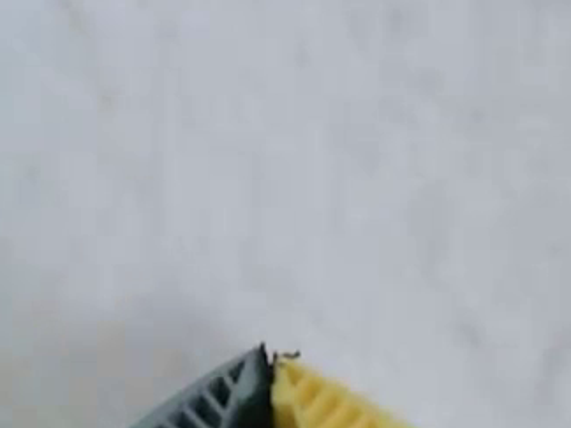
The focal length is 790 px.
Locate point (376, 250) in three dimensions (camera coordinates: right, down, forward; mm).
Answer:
(17, 7, 147)

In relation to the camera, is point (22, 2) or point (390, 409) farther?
point (22, 2)

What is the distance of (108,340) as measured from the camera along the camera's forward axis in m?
0.149

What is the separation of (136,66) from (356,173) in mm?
49

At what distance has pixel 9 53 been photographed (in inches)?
6.48

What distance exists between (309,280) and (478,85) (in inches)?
1.96

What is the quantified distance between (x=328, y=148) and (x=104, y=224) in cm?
4.5

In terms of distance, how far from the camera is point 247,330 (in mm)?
147

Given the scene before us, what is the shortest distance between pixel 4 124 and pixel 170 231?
41 mm

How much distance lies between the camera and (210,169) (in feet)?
0.507

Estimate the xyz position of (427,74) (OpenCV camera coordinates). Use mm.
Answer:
(27, -27, 154)

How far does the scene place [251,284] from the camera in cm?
14.8

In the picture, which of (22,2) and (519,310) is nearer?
(519,310)

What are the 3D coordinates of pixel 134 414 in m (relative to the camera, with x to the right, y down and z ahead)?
(-0.027, 0.037, 0.145)

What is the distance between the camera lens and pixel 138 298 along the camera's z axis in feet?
0.493

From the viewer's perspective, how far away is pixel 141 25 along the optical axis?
163 millimetres

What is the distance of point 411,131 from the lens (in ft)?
0.497

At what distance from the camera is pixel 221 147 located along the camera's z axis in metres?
0.155

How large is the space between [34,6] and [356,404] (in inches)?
4.20
